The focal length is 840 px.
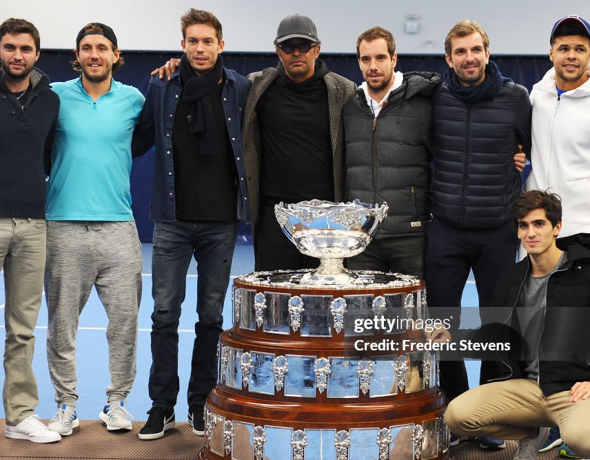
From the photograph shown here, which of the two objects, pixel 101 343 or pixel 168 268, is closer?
pixel 168 268

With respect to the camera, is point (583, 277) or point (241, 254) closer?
point (583, 277)

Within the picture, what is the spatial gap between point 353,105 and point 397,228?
64 cm

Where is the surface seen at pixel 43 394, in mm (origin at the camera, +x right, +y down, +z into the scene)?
(-1591, 1036, 5278)

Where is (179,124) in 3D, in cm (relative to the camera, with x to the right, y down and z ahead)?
(-57, -52, 417)

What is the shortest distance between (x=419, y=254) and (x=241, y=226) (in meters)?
10.6

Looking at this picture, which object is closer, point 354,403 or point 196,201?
point 354,403

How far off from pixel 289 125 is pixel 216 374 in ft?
4.30

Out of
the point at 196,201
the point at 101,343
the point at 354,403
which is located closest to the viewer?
the point at 354,403

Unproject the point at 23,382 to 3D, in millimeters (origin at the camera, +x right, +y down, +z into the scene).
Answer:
(-1320, 740, 4057)

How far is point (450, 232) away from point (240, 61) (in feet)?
35.0

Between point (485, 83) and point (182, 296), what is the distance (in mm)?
1777

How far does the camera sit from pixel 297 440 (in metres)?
3.34

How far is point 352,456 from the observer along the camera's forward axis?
334 cm

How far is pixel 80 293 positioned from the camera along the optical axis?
4152mm

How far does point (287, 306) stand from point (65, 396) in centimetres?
141

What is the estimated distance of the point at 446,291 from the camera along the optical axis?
13.3 ft

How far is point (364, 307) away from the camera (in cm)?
341

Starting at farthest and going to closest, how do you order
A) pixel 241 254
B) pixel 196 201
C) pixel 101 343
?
pixel 241 254
pixel 101 343
pixel 196 201

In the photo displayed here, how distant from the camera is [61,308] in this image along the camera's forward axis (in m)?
4.10

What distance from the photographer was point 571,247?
11.7ft

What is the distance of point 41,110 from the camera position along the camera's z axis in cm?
398

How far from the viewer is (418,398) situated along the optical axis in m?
3.54
